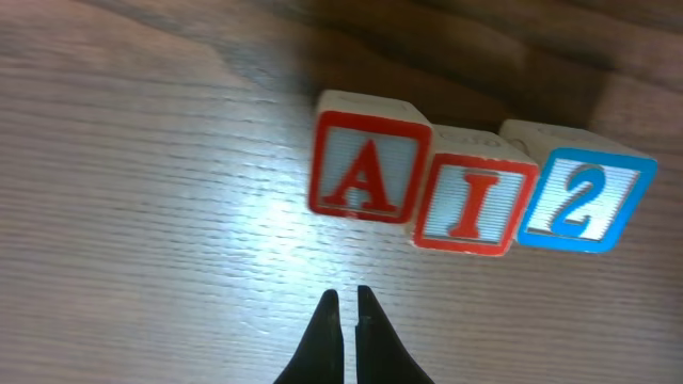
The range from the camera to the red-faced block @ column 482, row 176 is 3.6 inches.
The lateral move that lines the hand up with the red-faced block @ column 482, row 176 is 1.5 inches right.
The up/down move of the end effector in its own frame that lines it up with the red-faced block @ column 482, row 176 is 1.5 inches up.
